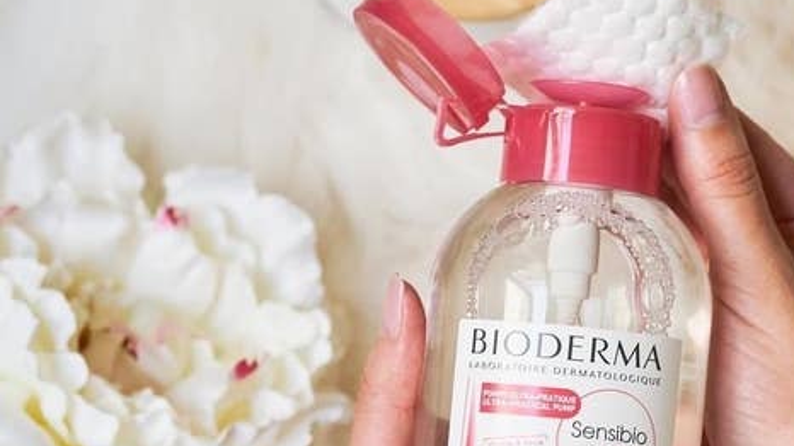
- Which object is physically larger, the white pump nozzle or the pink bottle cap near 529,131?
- the pink bottle cap
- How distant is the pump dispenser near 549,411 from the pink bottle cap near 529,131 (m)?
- 0.074 m
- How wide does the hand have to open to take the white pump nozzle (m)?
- 0.013 m
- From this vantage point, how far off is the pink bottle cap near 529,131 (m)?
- 0.599 m
